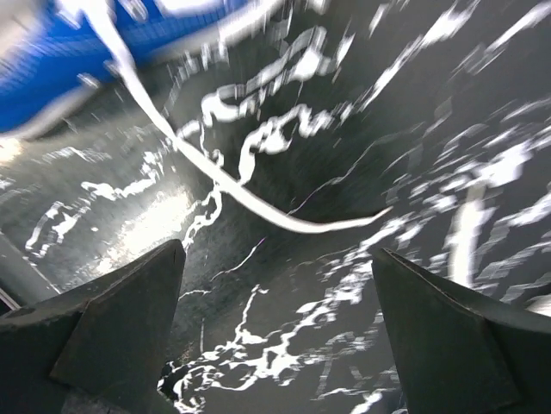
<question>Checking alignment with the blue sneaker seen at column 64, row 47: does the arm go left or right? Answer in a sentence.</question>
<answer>Relative to the end effector, the blue sneaker seen at column 64, row 47 falls on the left.</answer>
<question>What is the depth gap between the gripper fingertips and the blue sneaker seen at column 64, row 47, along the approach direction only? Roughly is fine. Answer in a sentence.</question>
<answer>Looking down the gripper's axis, the fingertips are behind the blue sneaker seen at column 64, row 47 by 9 centimeters.</answer>
